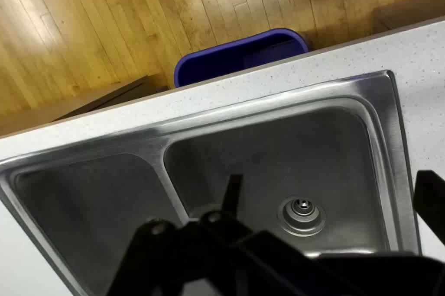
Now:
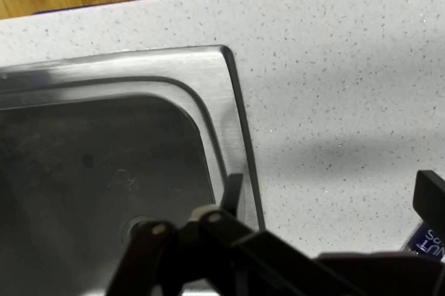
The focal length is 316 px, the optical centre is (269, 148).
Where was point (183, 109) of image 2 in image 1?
[355, 113]
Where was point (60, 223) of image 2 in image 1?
hidden
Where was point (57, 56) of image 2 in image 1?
[276, 91]
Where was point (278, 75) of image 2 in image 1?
[425, 83]
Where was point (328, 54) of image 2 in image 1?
out of view
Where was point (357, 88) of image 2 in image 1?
out of view
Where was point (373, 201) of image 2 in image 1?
out of view
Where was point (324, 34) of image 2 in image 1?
out of view
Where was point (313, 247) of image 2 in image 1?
out of view
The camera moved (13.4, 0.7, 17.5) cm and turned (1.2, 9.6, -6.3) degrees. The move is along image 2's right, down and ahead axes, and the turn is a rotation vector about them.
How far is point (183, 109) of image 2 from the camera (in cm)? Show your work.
Same point in image 1: (355, 113)
Lens distortion: small
With the camera's turn undone = (355, 113) rotated by (-1.2, -9.6, 6.3) degrees = (303, 127)
Disparity in x = 303 − 183 = 120 px
Pixels from centre = 303 − 269 = 34 px
Depth = (focal length × move right − pixels from centre × move ahead) / disparity = (316 × 13.4 − 34 × 17.5) / 120 = (4234.4 − 595) / 120 = 3639.4 / 120 = 30.3 cm
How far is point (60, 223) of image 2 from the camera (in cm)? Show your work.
Same point in image 1: hidden, so can't triangulate
Depth ≈ 53.9 cm
